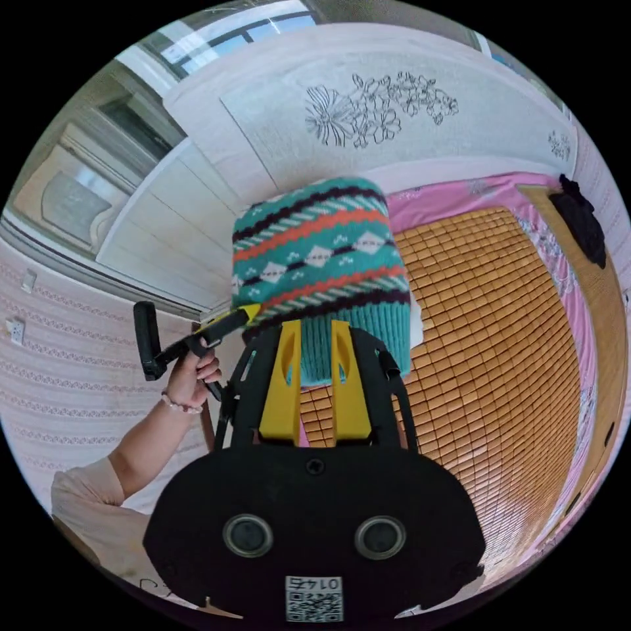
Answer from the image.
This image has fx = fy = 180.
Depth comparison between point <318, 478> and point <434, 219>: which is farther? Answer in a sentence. Of the pair point <318, 478> and point <434, 219>, the one farther out is point <434, 219>.
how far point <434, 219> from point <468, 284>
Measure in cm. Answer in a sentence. As the crow flies, point <434, 219> to point <468, 284> is 20.5 cm.
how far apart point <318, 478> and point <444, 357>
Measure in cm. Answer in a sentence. Point <444, 357> lies at a distance from point <318, 478> of about 38.3 cm.
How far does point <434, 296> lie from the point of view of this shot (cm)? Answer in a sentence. Relative to the camera, point <434, 296> sits at a depth of 35.5 cm.
